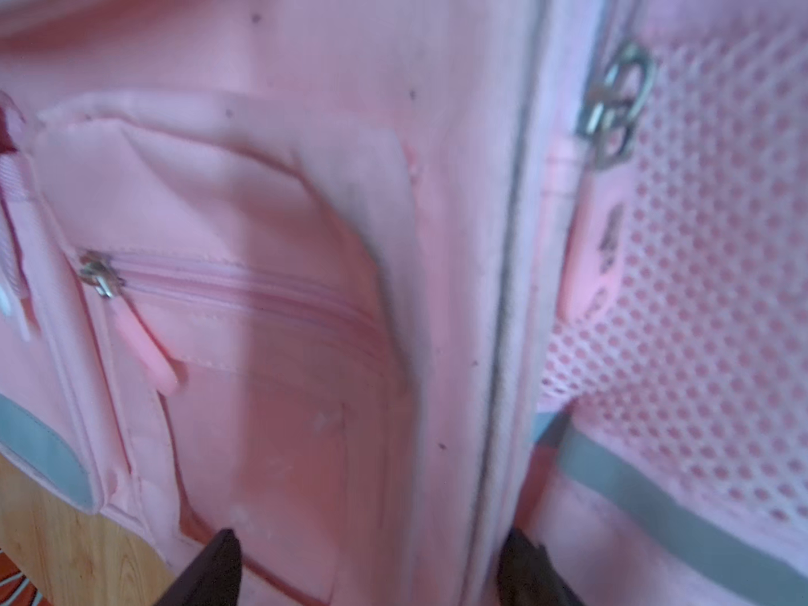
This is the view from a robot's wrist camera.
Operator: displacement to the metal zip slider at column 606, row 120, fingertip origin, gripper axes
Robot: Right 3.7 cm / up 8.8 cm / forward 0.3 cm
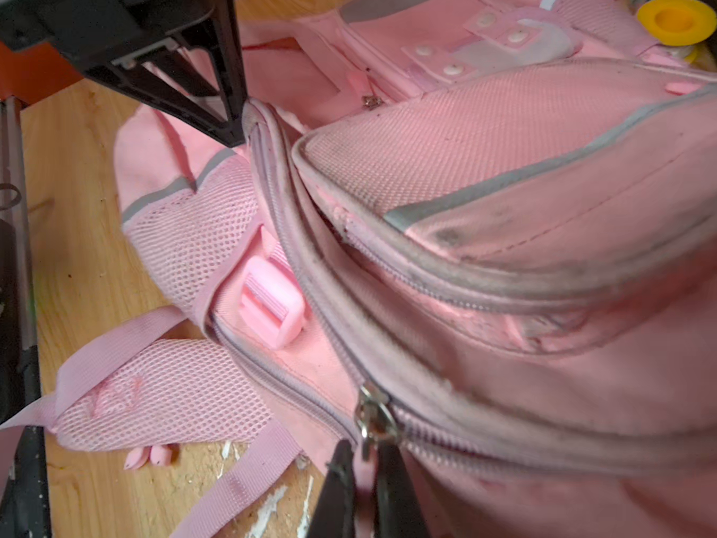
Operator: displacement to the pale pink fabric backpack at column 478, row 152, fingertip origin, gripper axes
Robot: Right 4.4 cm / up 5.8 cm / forward 7.4 cm
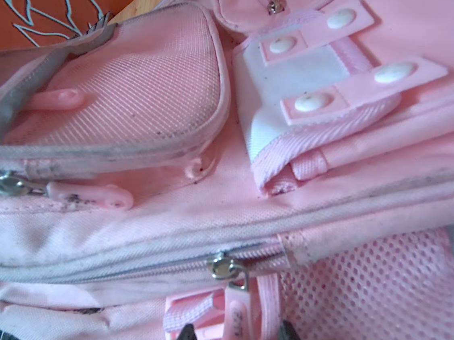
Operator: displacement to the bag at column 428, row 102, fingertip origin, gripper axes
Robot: Right 6.5 cm / up 6.9 cm / forward 2.9 cm
